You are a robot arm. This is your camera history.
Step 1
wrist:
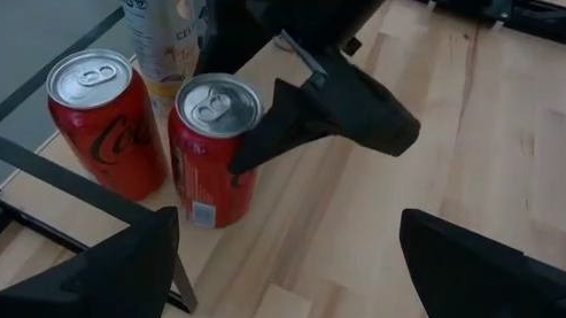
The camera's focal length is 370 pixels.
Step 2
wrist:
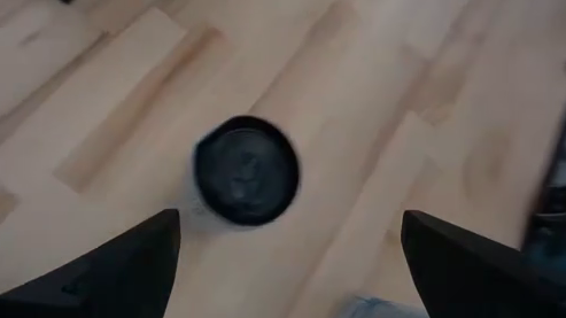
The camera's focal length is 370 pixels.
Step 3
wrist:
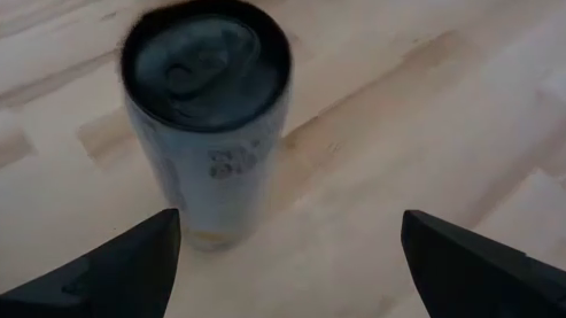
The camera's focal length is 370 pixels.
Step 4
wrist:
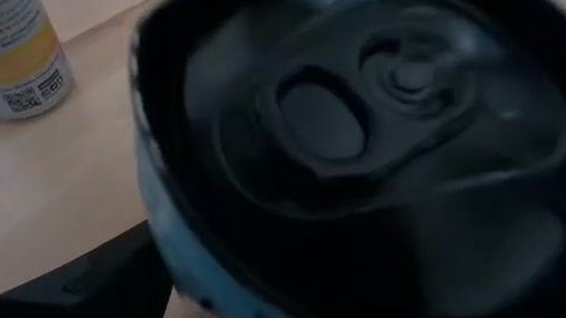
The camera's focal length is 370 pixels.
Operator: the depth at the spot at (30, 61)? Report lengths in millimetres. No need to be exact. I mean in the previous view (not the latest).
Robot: 286mm
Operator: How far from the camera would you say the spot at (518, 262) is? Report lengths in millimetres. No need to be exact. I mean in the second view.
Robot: 76mm
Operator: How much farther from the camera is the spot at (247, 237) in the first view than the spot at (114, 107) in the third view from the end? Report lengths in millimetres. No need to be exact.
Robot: 47mm
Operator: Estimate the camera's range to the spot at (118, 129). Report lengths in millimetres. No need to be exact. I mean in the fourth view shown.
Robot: 216mm
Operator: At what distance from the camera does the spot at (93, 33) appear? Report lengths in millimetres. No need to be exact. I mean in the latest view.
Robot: 250mm
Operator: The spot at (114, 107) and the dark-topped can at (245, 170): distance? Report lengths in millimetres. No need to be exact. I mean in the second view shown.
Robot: 191mm
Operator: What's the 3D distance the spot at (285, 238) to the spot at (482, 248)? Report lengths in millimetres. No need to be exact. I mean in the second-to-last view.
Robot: 185mm
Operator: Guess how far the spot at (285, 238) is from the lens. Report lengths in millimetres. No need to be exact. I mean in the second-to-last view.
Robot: 260mm
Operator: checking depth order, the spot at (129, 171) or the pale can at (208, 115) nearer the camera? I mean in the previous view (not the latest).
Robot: the pale can at (208, 115)
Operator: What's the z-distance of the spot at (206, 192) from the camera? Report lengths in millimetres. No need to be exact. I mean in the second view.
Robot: 172mm
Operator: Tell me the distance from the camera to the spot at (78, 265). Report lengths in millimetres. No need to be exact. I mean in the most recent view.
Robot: 64mm
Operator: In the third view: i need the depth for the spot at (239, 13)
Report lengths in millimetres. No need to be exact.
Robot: 127mm
